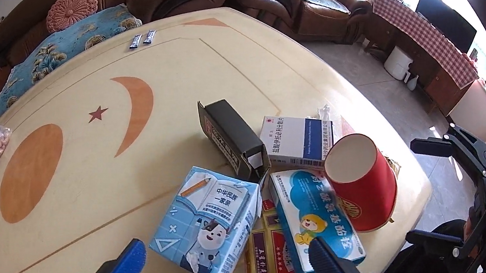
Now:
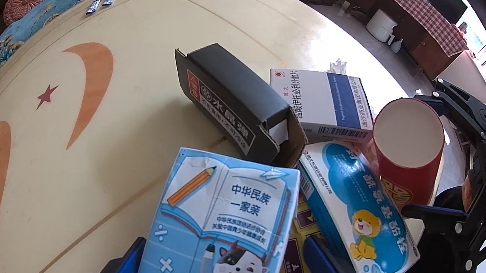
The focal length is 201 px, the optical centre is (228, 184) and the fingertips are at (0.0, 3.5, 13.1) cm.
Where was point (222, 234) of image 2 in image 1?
[207, 213]
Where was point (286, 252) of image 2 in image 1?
[256, 241]
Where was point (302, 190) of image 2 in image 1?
[273, 200]
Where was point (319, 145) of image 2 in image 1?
[291, 171]
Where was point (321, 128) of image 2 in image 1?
[292, 160]
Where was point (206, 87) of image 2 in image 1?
[215, 129]
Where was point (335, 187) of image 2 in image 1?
[293, 198]
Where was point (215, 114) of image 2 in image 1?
[220, 146]
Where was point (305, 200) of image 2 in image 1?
[275, 207]
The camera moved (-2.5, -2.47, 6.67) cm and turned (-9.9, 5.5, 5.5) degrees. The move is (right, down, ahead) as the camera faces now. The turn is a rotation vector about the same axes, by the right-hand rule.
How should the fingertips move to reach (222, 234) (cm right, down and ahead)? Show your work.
In image 1: (207, 213)
Lens distortion: small
Without the rotation = (207, 213) rotated by (9.9, -5.5, -5.5) degrees = (189, 181)
Parallax in y = 181 - 234 = -53 px
Pixels from centre = 181 - 184 = -3 px
Depth = (focal length * move down - pixels from centre * move ahead) / parallax = (201 * (-2.47) - (-3) * 6.67) / (-53) = (-496.47 - (-20.01)) / (-53) = -476.46 / (-53) = 9.0 cm
Right of the camera = (x - centre x) * depth / focal length = (222 - 228) * 9.0 / 201 = -0.3 cm
Down from the camera = (y - centre y) * depth / focal length = (234 - 184) * 9.0 / 201 = 2.2 cm
Offset = (right, down, depth) - fingertips = (-0.3, 2.2, 9.0) - (0.0, 3.5, 13.1) = (-0.3, -1.3, -4.1) cm
If I closed now, would that point be between the fingertips? no
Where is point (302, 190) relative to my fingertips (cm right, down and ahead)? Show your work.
In image 1: (273, 200)
Lens distortion: small
Without the rotation = (273, 200) rotated by (9.9, -5.5, -5.5) degrees = (253, 162)
Parallax in x = 253 - 302 = -49 px
Pixels from centre = 253 - 228 = 25 px
Depth = (focal length * move right - pixels from centre * move ahead) / parallax = (201 * (-2.5) - 25 * 6.67) / (-49) = (-502.5 - 166.75) / (-49) = -669.25 / (-49) = 13.7 cm
Right of the camera ≈ 5.3 cm
Down from the camera ≈ 0.4 cm
Offset = (right, down, depth) - fingertips = (5.3, 0.4, 13.7) - (0.0, 3.5, 13.1) = (5.3, -3.1, 0.6) cm
If I closed now, would that point be between the fingertips? no
